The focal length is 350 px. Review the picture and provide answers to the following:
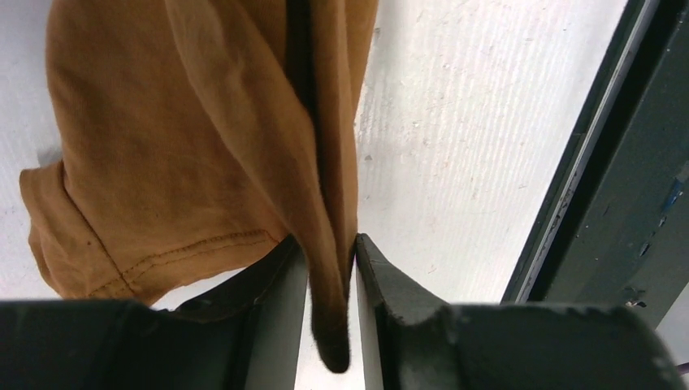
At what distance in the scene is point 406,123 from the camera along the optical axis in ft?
0.50

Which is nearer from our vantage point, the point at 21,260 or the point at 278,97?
the point at 278,97

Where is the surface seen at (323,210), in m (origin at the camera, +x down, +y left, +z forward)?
(0.004, 0.007, 0.129)

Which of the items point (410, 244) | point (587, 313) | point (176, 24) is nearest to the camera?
point (587, 313)

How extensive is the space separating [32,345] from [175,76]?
110 mm

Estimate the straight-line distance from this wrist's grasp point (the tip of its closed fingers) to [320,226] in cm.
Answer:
2.6

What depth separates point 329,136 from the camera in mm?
127

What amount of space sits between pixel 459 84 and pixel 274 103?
8.2 cm

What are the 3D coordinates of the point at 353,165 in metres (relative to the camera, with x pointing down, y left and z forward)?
(-0.014, -0.004, 0.141)

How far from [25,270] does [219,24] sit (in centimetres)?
12.7

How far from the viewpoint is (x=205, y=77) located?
0.12 m

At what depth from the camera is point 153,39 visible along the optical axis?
115 mm

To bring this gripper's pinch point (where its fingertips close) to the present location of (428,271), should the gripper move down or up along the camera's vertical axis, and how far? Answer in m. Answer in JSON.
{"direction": "down", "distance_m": 0.024}

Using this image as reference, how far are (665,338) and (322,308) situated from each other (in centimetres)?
34.9

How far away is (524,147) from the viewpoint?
6.86 inches

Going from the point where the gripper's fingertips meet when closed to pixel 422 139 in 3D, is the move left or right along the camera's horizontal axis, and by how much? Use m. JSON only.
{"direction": "right", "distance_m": 0.041}

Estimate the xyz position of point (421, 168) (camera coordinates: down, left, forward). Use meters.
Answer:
(-0.015, -0.037, 0.165)

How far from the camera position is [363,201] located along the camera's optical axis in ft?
0.55

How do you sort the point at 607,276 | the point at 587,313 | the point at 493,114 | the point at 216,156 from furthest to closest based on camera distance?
the point at 607,276 > the point at 493,114 > the point at 216,156 > the point at 587,313

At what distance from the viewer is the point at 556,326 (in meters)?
0.03

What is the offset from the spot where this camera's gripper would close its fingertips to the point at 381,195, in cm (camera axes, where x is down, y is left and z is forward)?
(-1.9, -2.4, 1.8)

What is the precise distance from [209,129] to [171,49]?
0.03m

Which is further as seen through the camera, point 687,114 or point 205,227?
point 687,114

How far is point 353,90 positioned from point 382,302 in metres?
0.09

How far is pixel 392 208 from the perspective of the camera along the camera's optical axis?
0.17 meters

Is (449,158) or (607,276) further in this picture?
(607,276)

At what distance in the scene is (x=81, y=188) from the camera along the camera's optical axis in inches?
5.03
